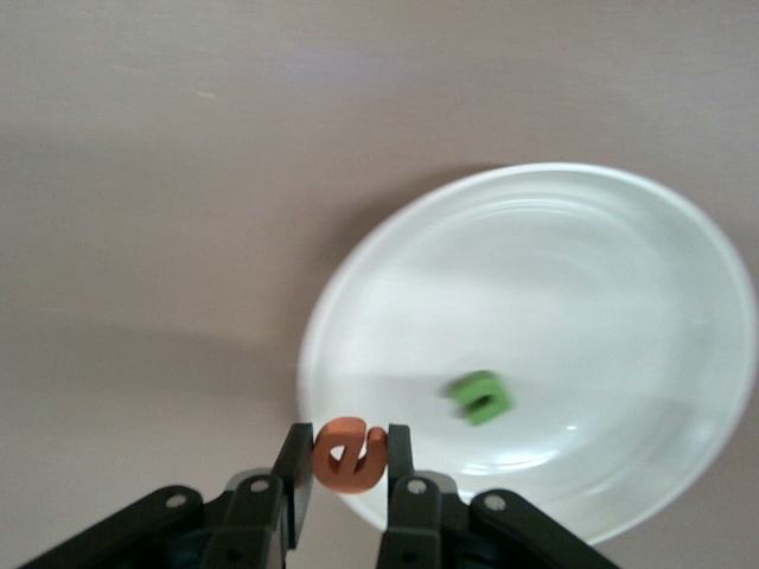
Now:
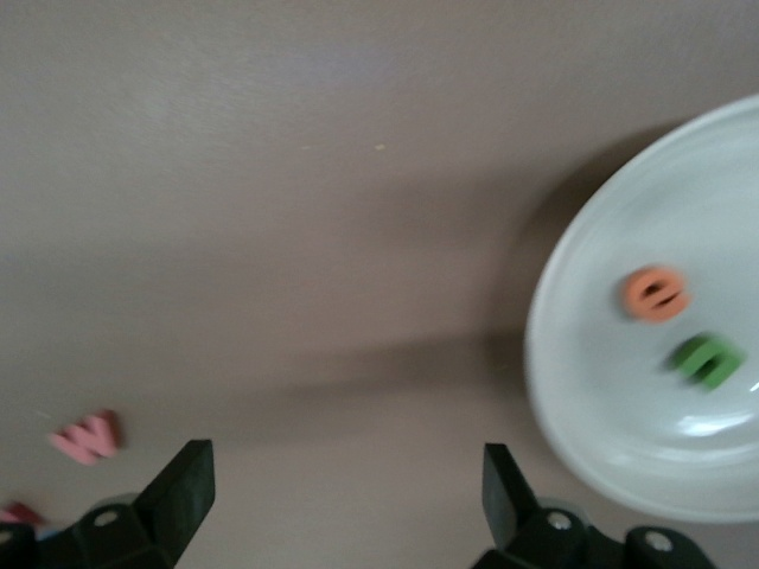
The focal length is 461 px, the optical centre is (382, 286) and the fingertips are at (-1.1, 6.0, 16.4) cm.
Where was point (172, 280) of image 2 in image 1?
out of view
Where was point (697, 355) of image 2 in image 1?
[473, 389]
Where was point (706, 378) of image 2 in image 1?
[475, 413]
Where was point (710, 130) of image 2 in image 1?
[506, 183]
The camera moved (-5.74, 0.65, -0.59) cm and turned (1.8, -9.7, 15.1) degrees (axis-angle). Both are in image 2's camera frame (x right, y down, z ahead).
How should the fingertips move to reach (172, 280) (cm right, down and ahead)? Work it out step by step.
Match in image 1: out of view, so can't triangulate
Estimated depth ≈ 23.1 cm
Right of the camera = (x − centre x) × depth ÷ focal length = (172 − 382) × 23.1 ÷ 461 = -10.5 cm
Down from the camera = (y − centre y) × depth ÷ focal length = (280 − 286) × 23.1 ÷ 461 = -0.3 cm
Offset = (right, down, depth) − fingertips = (-10.5, -0.3, 23.1) − (-1.1, 6.0, 16.4) = (-9.4, -6.3, 6.7) cm
Between the fingers? no
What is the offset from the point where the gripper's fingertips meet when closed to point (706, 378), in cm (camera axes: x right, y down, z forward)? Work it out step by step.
Match in image 1: (475, 413)
Lens distortion: small
Without the rotation = (475, 413) rotated by (-1.8, 9.7, -15.1) degrees = (595, 395)
Shift in x = 595 − 706 = -111 px
Pixels from centre = 595 − 382 = 213 px
Depth = (focal length × move right − pixels from centre × move ahead) ÷ shift = (461 × (-5.74) − 213 × (-0.59)) ÷ (-111) = (-2646.14 − (-125.67)) ÷ (-111) = -2520.47 ÷ (-111) = 22.7 cm
Right of the camera ≈ 16.2 cm
Down from the camera ≈ 4.6 cm
Offset = (right, down, depth) − fingertips = (16.2, 4.6, 22.7) − (-1.1, 6.0, 16.4) = (17.3, -1.4, 6.3) cm
Between the fingers? no
